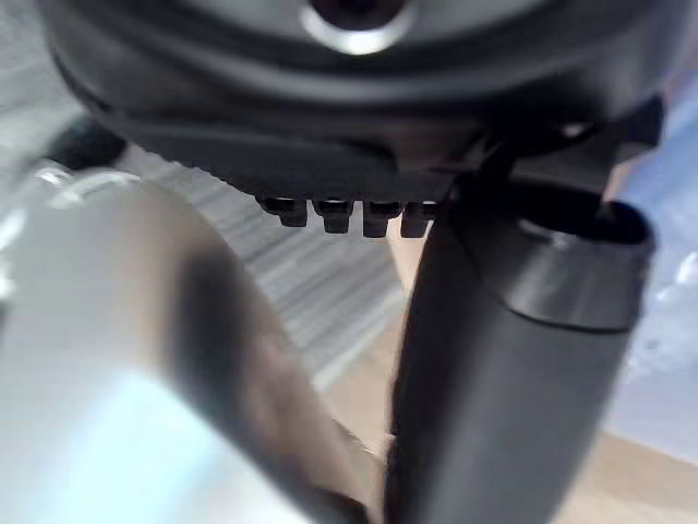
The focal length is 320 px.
What's the depth of point (345, 371) in this frame, in cm? Answer: roughly 85.5 cm
What's the depth of point (125, 61) in this frame, in cm? Answer: roughly 3.9 cm
What's the depth of point (48, 382) in this frame, in cm? Answer: roughly 7.6 cm
What's the depth of point (51, 460) in this frame, in cm? Answer: roughly 6.3 cm
What's the depth of point (328, 486) in this frame, in cm? Answer: roughly 6.9 cm
What's the depth of point (275, 389) in this frame, in cm? Answer: roughly 8.8 cm
Does point (73, 238) lie beyond 30 cm of the camera? (yes/no) Answer: no
